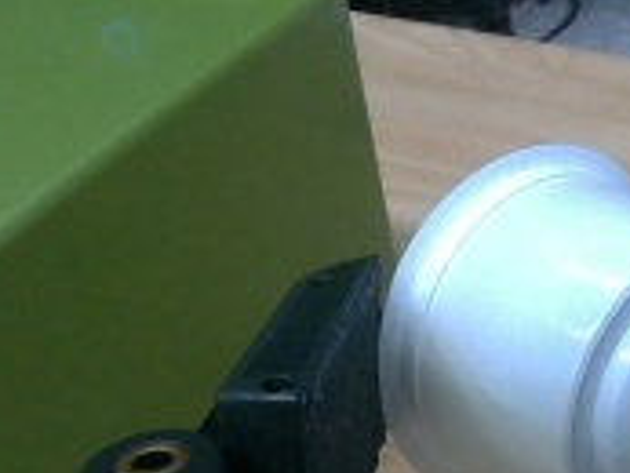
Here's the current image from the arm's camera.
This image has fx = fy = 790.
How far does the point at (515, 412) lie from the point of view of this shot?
about 84 mm
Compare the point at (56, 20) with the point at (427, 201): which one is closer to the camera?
the point at (56, 20)
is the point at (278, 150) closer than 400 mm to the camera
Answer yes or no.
yes
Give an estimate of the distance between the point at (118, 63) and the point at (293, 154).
about 37 mm
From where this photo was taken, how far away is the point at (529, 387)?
about 83 mm
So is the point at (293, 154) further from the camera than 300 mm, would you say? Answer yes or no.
no
